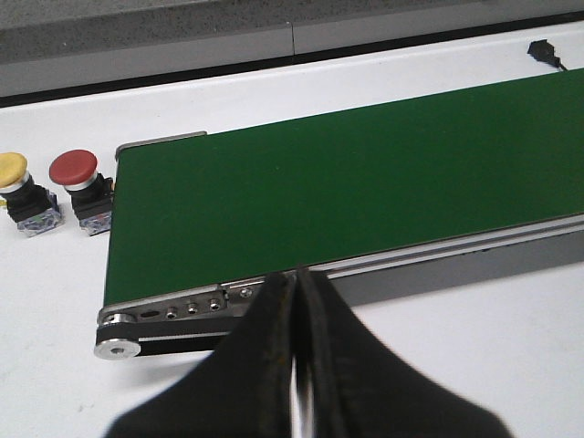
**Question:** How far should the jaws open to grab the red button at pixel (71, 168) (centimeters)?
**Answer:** I'd put it at 3.7 centimeters.

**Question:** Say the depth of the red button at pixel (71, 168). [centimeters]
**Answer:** 36.9 centimeters from the camera.

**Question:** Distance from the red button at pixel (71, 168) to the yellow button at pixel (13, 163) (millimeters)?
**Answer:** They're about 52 millimeters apart.

